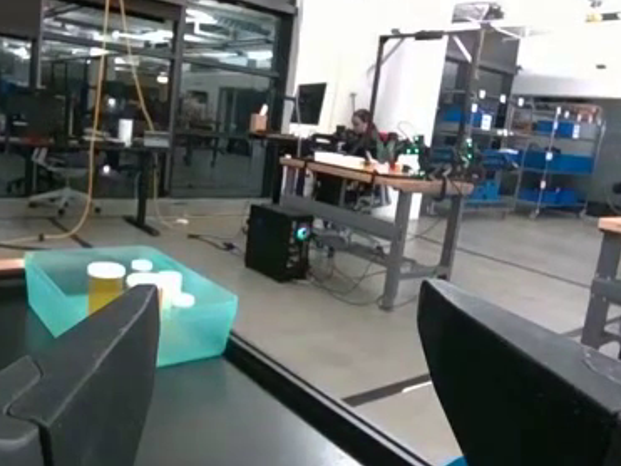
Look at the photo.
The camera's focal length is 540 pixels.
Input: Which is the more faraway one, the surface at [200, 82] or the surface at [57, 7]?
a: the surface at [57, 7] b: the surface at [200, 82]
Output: b: the surface at [200, 82]
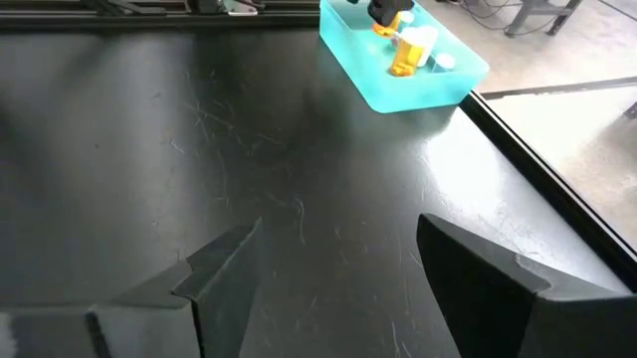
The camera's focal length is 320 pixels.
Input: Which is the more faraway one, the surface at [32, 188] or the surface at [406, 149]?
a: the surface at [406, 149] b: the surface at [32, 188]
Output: a: the surface at [406, 149]
